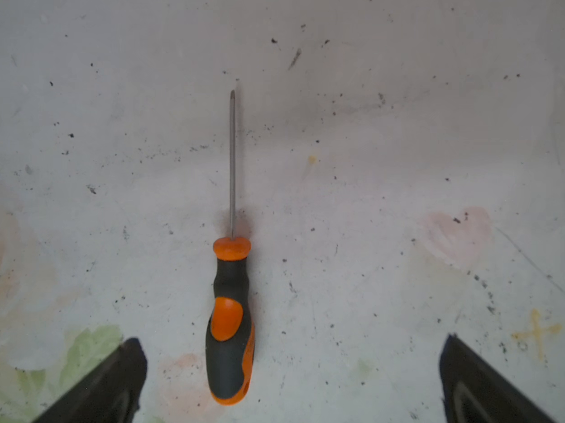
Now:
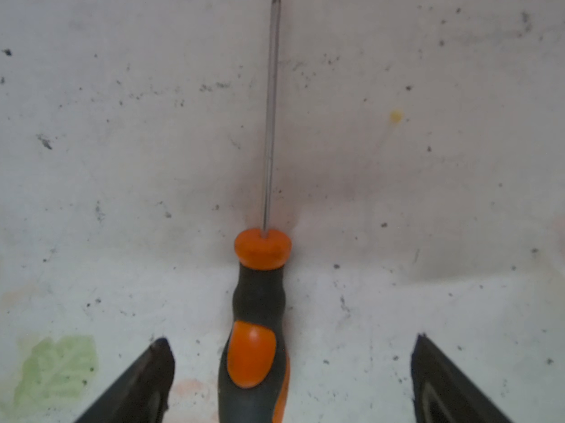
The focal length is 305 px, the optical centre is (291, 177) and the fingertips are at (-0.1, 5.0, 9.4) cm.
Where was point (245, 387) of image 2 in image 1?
[222, 340]
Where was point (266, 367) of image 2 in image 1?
[236, 326]
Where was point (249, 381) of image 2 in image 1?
[225, 336]
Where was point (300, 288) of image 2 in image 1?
[261, 278]
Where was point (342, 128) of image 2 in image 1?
[279, 168]
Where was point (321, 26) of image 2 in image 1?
[261, 109]
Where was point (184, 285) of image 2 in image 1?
[182, 281]
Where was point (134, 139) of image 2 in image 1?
[149, 184]
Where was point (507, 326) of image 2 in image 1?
[404, 296]
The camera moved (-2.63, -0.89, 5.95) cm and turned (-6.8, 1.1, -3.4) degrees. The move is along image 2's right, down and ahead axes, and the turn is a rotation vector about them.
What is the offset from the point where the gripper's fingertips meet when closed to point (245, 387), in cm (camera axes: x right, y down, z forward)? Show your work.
Match in image 1: (222, 340)
Lens distortion: small
Without the rotation = (222, 340) rotated by (6.8, -1.1, 3.4) degrees = (212, 292)
Disparity in y = 292 - 387 = -95 px
Pixels from centre = 292 - 177 = 115 px
Depth = (focal length × move down - pixels from centre × move ahead) / disparity = (305 × (-0.89) - 115 × 5.95) / (-95) = (-271.45 - 684.25) / (-95) = -955.7 / (-95) = 10.1 cm
Right of the camera ≈ -1.5 cm
Down from the camera ≈ 6.5 cm
Offset = (right, down, depth) - fingertips = (-1.5, 6.5, 10.1) - (-0.1, 5.0, 9.4) = (-1.4, 1.5, 0.7) cm
Would the fingertips close on that exact spot? maybe
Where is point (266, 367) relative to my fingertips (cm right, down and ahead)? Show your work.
Match in image 1: (236, 326)
Lens distortion: small
Without the rotation = (236, 326) rotated by (6.8, -1.1, 3.4) degrees = (225, 280)
Disparity in y = 280 - 367 = -87 px
Pixels from centre = 280 - 177 = 103 px
Depth = (focal length × move down - pixels from centre × move ahead) / disparity = (305 × (-0.89) - 103 × 5.95) / (-87) = (-271.45 - 612.85) / (-87) = -884.3 / (-87) = 10.2 cm
Right of the camera ≈ -0.8 cm
Down from the camera ≈ 5.9 cm
Offset = (right, down, depth) - fingertips = (-0.8, 5.9, 10.2) - (-0.1, 5.0, 9.4) = (-0.7, 0.9, 0.8) cm
Would the fingertips close on that exact spot? maybe
